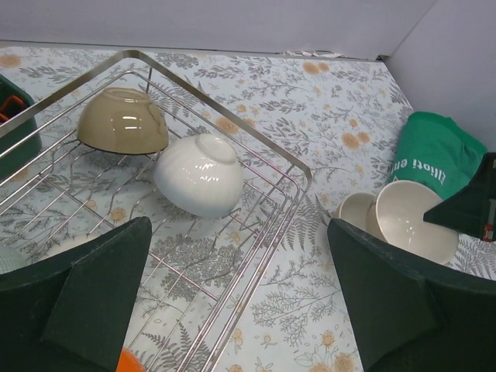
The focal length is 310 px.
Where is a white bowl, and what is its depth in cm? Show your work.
Pixel: (198, 173)
Endpoints: (162, 154), (240, 193)
Span in pixels = √((240 − 162)² + (193 − 154)²) = 87 px
Real span ≈ 10.5 cm
Depth = focal length × real span / span in pixels = 310 × 10.5 / 87 = 37.4 cm
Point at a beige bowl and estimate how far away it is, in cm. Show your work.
Pixel: (121, 122)
Endpoints: (80, 116), (165, 125)
Span in pixels = √((165 − 80)² + (125 − 116)²) = 85 px
Real span ≈ 9.7 cm
Depth = focal length × real span / span in pixels = 310 × 9.7 / 85 = 35.4 cm
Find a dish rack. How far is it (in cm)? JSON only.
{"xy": [76, 190], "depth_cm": 40.8}
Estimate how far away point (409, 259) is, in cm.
9.3
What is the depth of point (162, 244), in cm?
41.0
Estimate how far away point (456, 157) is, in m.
0.597
